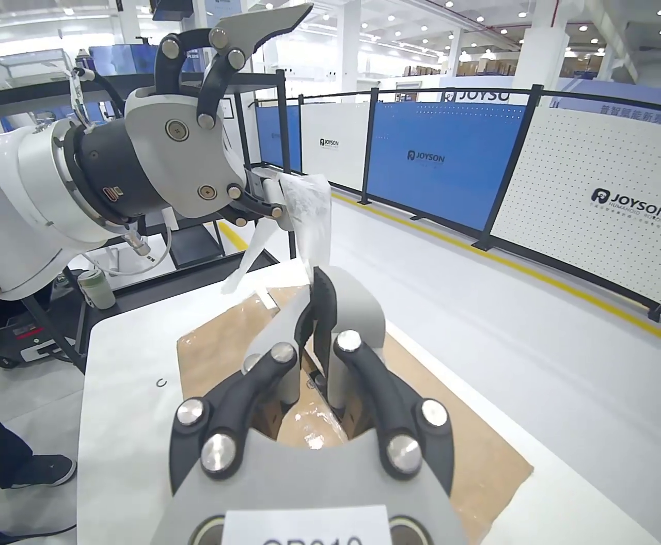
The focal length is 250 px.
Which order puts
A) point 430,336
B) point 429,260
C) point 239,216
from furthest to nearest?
point 429,260 → point 430,336 → point 239,216

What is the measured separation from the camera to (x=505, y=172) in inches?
72.31

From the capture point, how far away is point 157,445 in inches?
13.90

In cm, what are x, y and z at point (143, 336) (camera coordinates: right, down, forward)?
(-38.4, 12.7, 53.0)

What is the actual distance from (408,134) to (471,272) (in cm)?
156.4

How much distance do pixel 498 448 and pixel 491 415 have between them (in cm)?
22.9

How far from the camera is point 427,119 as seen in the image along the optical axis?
221.3 cm

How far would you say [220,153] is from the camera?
0.145m

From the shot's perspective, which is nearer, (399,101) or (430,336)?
(430,336)

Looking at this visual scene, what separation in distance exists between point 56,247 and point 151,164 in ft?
0.269

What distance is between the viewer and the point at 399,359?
27.4 centimetres

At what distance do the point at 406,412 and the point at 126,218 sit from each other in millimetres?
190

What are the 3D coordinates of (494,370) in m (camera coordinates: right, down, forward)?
(0.783, 0.427, 1.104)

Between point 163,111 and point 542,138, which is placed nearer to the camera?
point 163,111

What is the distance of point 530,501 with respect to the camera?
287 mm

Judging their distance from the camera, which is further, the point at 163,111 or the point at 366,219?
the point at 366,219

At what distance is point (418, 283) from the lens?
163.3cm

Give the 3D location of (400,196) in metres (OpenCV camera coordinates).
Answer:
(0.863, -0.871, 2.695)

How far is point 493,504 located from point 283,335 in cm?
19.8

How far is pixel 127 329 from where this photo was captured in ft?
1.799

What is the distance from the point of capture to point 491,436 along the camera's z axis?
0.209m

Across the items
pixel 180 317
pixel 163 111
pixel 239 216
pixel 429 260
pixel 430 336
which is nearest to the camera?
pixel 163 111

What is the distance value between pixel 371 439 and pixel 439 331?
1395mm
